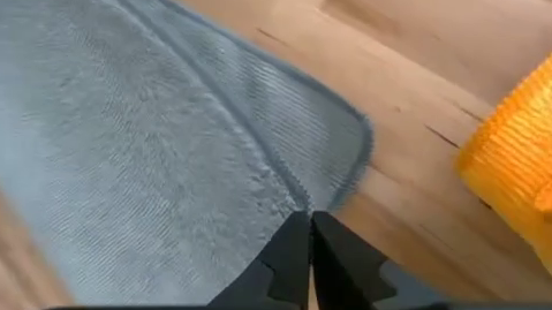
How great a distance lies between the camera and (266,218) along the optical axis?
6.64 inches

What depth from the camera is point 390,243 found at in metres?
0.15

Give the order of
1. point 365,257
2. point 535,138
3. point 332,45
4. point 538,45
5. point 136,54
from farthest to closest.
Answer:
point 136,54
point 332,45
point 538,45
point 535,138
point 365,257

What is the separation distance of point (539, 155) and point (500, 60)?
5.8cm

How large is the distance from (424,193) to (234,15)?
0.413 feet

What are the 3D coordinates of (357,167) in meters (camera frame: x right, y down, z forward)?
(0.035, 0.005, 0.159)

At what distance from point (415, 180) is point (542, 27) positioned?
75mm

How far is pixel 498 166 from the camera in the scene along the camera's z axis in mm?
109

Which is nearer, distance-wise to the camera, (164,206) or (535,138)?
(535,138)

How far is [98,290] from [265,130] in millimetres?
125

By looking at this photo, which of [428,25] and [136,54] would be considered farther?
[136,54]

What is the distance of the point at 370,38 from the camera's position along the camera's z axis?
0.17 metres

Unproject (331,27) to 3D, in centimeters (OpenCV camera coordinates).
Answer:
(2.5, -5.9, 17.3)

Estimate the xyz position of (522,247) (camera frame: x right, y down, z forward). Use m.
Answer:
(0.090, 0.034, 0.135)

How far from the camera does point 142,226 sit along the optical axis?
0.631ft

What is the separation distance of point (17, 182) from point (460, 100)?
0.825 ft

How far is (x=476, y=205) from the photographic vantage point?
14.2cm

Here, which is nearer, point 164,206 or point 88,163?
point 164,206

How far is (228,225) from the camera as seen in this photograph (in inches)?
6.89

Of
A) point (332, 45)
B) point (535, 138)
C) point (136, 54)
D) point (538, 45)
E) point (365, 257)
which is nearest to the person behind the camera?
point (365, 257)

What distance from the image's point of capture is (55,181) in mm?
219

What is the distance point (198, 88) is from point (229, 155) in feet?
0.13

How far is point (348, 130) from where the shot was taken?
0.16 meters
